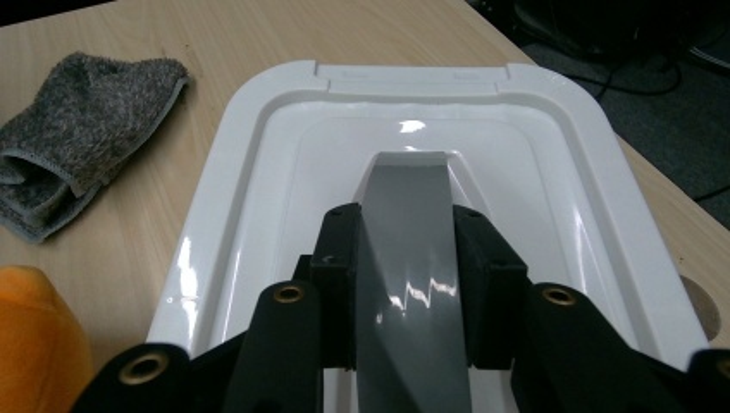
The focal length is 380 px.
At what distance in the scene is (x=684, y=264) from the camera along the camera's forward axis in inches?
10.79

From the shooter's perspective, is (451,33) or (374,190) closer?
(374,190)

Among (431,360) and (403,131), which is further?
(403,131)

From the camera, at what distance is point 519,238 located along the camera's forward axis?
5.36 inches

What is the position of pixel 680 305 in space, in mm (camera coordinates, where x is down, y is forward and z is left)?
(25, 94, -80)

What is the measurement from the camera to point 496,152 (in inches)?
6.32

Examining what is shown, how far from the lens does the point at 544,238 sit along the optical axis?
13.3 cm

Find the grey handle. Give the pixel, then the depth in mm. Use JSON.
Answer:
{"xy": [410, 224], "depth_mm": 88}

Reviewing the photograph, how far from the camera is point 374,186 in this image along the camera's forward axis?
96mm

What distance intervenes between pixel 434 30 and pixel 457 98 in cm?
28.9

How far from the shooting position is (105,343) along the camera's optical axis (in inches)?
9.35

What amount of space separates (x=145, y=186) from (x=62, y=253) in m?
0.073

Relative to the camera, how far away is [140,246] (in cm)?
27.2

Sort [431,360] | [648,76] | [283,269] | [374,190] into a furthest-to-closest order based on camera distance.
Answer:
[648,76], [283,269], [374,190], [431,360]

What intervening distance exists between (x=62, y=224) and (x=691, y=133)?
5.533 feet

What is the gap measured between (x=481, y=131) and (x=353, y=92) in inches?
2.38

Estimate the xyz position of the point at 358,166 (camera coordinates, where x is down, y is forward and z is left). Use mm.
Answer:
(-17, 154, 2)

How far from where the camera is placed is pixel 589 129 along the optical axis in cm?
15.6
